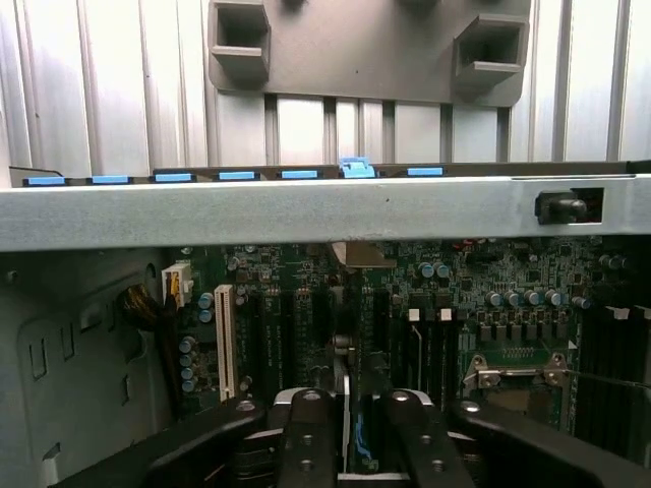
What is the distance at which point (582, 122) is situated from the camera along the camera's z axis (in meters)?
0.276

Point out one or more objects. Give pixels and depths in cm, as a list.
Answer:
- motherboard [408,304]: 26.7 cm
- tray [365,52]: 26.2 cm

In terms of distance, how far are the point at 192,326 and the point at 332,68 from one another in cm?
19.4

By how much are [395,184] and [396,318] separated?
17.4 centimetres

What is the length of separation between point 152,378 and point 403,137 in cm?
22.4

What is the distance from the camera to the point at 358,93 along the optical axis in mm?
266

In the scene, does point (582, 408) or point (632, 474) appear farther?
point (582, 408)

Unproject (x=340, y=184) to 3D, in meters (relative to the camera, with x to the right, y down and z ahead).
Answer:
(0.004, -0.017, 0.109)

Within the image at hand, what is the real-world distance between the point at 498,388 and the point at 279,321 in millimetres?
157

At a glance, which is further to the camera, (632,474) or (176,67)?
(176,67)

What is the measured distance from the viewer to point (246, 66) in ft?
0.789

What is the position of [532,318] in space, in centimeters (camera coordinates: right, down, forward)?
(14.1, 4.7, 27.0)

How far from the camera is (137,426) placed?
0.731 ft

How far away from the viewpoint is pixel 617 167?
0.865 feet

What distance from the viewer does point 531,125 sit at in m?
0.275

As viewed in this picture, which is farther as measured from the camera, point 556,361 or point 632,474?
point 556,361

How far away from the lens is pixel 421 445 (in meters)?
0.083

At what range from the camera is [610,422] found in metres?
0.279
